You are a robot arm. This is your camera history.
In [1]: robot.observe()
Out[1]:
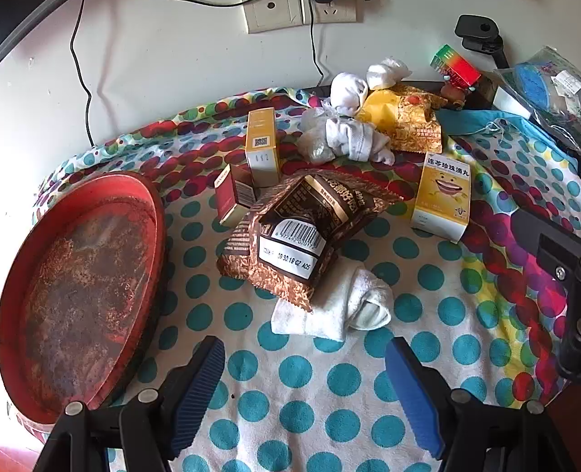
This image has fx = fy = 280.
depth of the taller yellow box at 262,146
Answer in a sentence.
The taller yellow box at 262,146 is at a depth of 10.3 in.

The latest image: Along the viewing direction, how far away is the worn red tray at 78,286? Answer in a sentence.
Measured from the camera, the worn red tray at 78,286 is 10.4 in away.

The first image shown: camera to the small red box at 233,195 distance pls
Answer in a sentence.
Seen from the camera, the small red box at 233,195 lies at a depth of 9.9 in.

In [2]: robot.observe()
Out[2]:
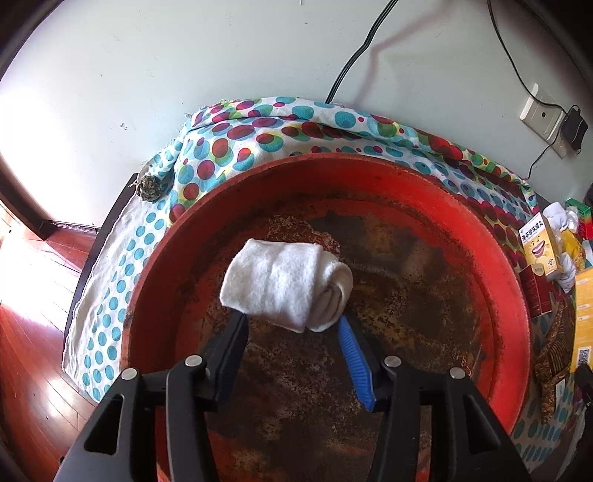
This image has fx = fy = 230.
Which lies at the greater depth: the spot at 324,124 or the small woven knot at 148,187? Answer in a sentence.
In terms of distance to the camera, between the spot at 324,124 and the small woven knot at 148,187 the larger belongs to the small woven knot at 148,187.

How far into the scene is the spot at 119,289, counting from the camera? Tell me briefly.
The spot at 119,289 sits 12.5 in from the camera.

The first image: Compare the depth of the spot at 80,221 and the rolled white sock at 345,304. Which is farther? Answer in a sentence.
Of the spot at 80,221 and the rolled white sock at 345,304, the one farther from the camera is the spot at 80,221.

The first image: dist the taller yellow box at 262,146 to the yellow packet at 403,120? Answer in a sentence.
The taller yellow box at 262,146 and the yellow packet at 403,120 are 6.8 in apart.

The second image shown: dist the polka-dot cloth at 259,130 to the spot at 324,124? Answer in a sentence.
Measured point to point, the polka-dot cloth at 259,130 and the spot at 324,124 are 3.0 in apart.

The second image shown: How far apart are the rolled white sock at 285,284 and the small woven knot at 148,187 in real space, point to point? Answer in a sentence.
Going straight from the rolled white sock at 285,284 to the small woven knot at 148,187 covers 15.9 in.

